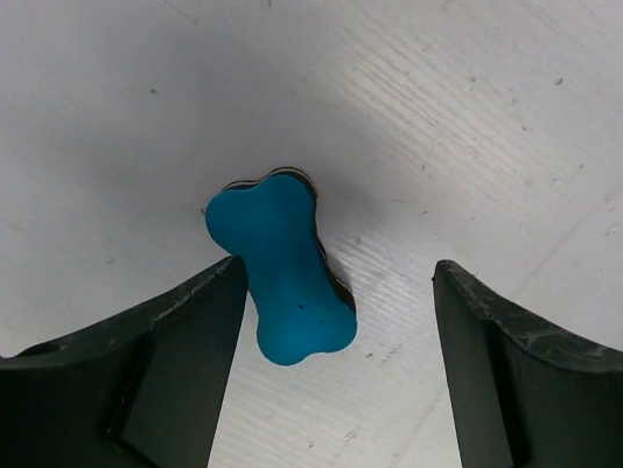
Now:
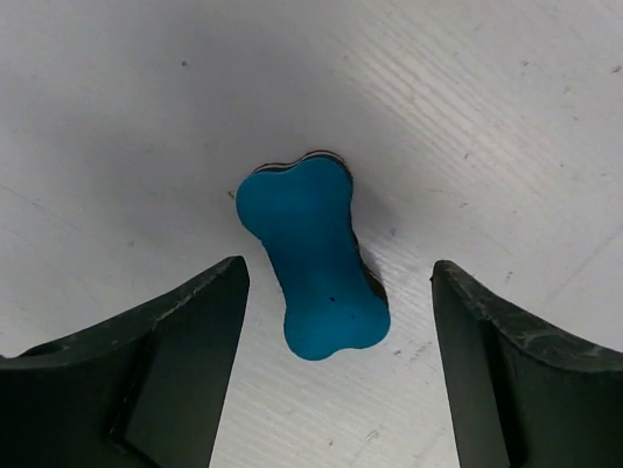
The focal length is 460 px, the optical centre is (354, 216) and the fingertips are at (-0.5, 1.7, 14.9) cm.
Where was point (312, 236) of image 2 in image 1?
[275, 248]
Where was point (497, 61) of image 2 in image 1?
[447, 78]
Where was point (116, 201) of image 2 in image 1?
[94, 221]
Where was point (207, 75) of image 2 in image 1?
[175, 100]
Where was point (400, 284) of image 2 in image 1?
[368, 290]
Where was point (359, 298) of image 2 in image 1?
[327, 304]
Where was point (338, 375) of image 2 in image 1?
[313, 378]
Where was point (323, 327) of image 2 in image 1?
[294, 333]
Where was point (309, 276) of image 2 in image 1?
[278, 285]
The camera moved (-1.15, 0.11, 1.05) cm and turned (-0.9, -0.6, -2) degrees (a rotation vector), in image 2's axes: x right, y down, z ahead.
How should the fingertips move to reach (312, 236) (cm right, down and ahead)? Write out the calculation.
Same point in image 1: (275, 248)
Lens distortion: small
Corrected for the turn = (275, 248) rotated by (0.9, 0.6, 2) degrees = (279, 238)
Parallax in x = 279 - 312 = -33 px
Pixels from centre = 279 - 354 = -75 px
Depth = (focal length · move right - pixels from centre · move ahead) / parallax = (460 · (-1.15) - (-75) · 1.05) / (-33) = (-529 - (-78.75)) / (-33) = -450.25 / (-33) = 13.6 cm
Right of the camera = (x - centre x) · depth / focal length = (312 - 354) · 13.6 / 460 = -1.2 cm
Down from the camera = (y - centre y) · depth / focal length = (236 - 216) · 13.6 / 460 = 0.6 cm
Offset = (right, down, depth) - fingertips = (-1.2, 0.6, 13.6) - (-0.5, 1.7, 14.9) = (-0.7, -1.1, -1.3) cm
Between the fingers? maybe
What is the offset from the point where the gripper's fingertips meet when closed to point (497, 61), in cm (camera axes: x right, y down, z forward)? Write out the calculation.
Same point in image 1: (447, 78)
Lens distortion: small
Corrected for the turn = (447, 78) rotated by (0.9, 0.6, 2) degrees = (457, 73)
Parallax in x = 457 - 497 = -40 px
Pixels from centre = 457 - 354 = 103 px
Depth = (focal length · move right - pixels from centre · move ahead) / parallax = (460 · (-1.15) - 103 · 1.05) / (-40) = (-529 - 108.15) / (-40) = -637.15 / (-40) = 15.9 cm
Right of the camera = (x - centre x) · depth / focal length = (497 - 354) · 15.9 / 460 = 4.9 cm
Down from the camera = (y - centre y) · depth / focal length = (61 - 216) · 15.9 / 460 = -5.4 cm
Offset = (right, down, depth) - fingertips = (4.9, -5.4, 15.9) - (-0.5, 1.7, 14.9) = (5.4, -7.1, 1.0) cm
Between the fingers? no
